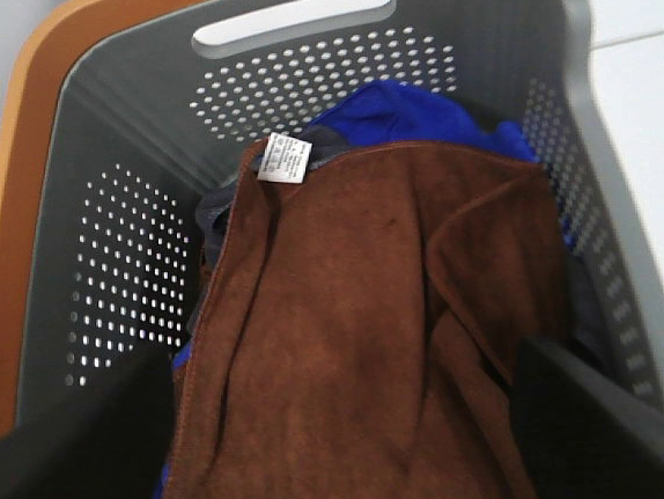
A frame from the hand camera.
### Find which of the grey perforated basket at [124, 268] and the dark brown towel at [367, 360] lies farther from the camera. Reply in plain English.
It's the grey perforated basket.

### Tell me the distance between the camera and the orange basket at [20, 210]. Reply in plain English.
26.9 centimeters from the camera.

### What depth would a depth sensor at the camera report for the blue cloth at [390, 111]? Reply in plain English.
36.9 centimeters from the camera.

